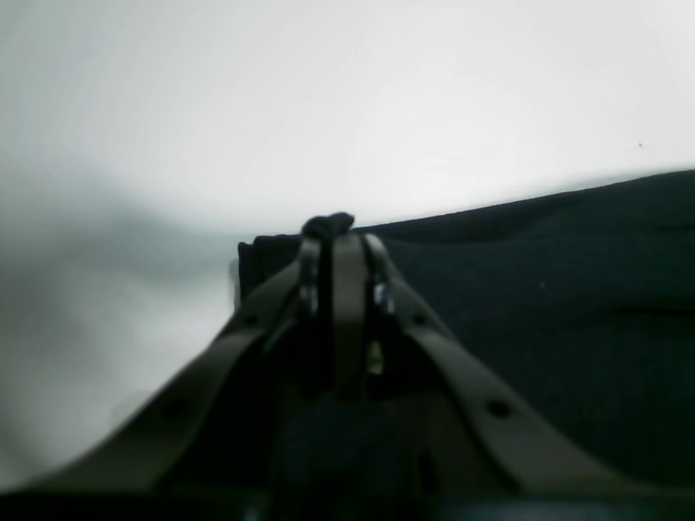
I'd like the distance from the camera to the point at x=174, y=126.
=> 23.8 cm.
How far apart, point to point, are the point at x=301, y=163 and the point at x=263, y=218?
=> 4.0 cm.
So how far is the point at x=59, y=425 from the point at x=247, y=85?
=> 23.4 cm.
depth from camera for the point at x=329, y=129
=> 23.5 cm.
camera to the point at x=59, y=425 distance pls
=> 22.7 cm.
